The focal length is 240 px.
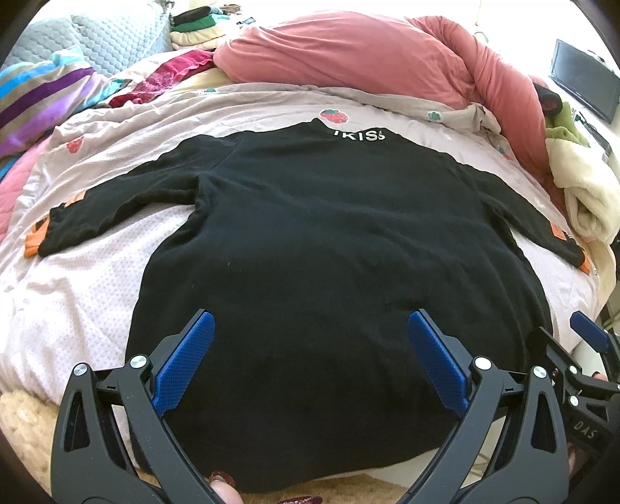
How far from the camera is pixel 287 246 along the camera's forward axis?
0.627 ft

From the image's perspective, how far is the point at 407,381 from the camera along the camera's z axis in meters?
0.137

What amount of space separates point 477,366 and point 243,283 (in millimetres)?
145

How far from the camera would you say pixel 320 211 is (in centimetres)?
23.7

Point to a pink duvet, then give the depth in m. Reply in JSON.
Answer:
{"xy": [349, 58], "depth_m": 0.432}

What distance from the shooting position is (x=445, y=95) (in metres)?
0.468

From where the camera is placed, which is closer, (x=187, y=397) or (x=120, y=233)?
(x=187, y=397)

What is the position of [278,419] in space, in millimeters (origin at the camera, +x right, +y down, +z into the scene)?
(-18, 103, 115)

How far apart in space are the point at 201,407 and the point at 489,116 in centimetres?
78.3

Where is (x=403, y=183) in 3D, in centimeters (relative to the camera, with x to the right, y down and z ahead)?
(12.5, -8.4, 29.0)

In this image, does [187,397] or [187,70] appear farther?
[187,70]

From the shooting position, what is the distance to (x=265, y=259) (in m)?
0.177

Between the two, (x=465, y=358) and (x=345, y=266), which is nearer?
(x=465, y=358)

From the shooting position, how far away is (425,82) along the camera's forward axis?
44.5cm

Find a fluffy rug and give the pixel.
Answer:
[23,419]

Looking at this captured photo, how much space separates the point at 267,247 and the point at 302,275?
36 millimetres

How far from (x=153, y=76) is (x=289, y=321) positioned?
3.110ft

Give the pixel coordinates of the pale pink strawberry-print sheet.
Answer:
(78, 295)

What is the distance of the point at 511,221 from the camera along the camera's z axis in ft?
0.862

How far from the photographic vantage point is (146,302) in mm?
136
